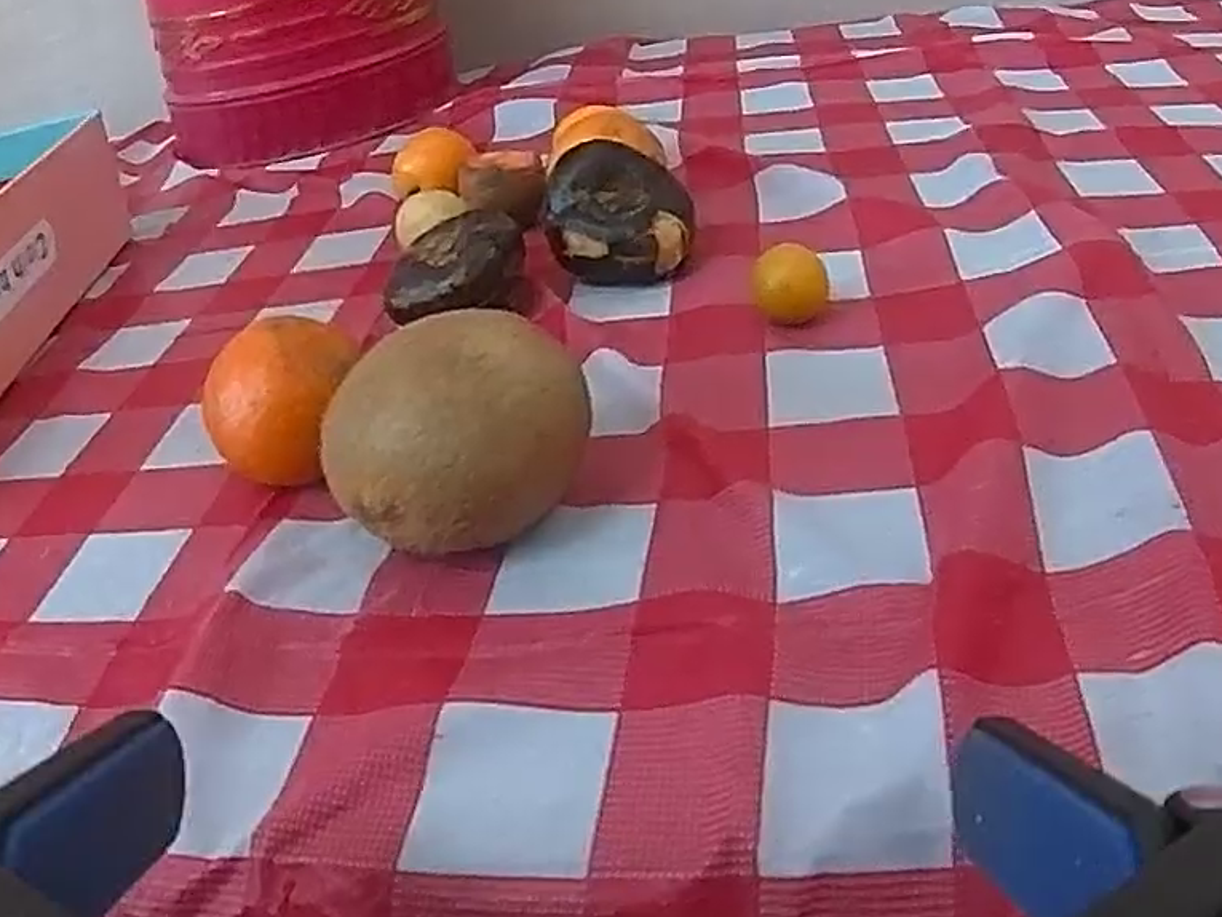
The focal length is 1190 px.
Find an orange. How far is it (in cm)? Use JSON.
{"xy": [277, 400], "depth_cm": 26.0}
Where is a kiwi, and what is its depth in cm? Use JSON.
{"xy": [456, 432], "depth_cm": 22.3}
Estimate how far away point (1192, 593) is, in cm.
18.1
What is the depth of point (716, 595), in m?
0.213
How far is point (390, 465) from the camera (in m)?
0.225
